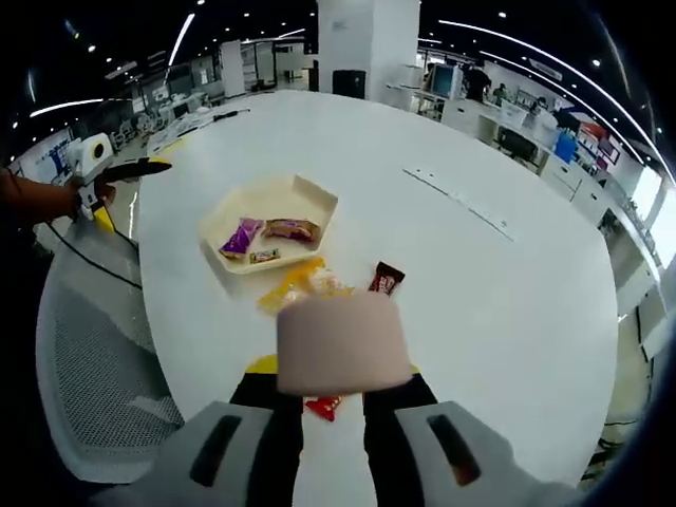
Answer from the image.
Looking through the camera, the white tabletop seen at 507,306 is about 24.7 cm away.
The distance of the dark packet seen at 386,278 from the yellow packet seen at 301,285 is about 10.4 cm.
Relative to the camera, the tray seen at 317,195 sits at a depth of 36.3 cm.
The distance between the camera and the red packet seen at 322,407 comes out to 17.4 cm.
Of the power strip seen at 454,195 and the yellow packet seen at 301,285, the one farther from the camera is the power strip.
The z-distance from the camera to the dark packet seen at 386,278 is 27.2 cm.
